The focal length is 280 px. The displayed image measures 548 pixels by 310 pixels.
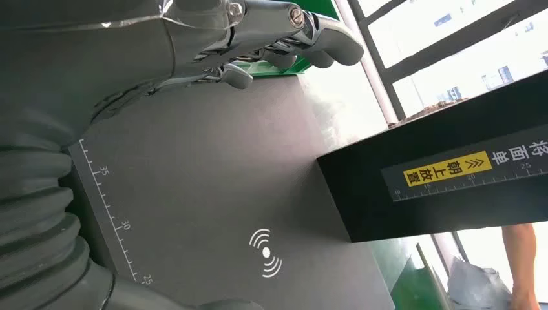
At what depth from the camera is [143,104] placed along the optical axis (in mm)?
265

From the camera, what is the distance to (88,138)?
0.224m
